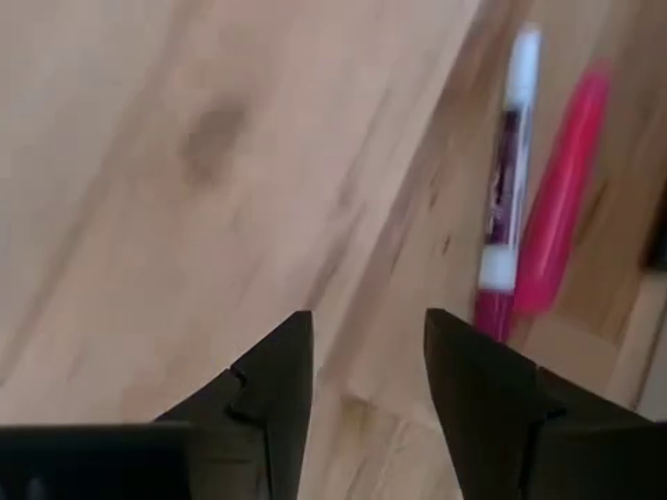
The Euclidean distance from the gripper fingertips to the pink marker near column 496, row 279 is 5.1cm.
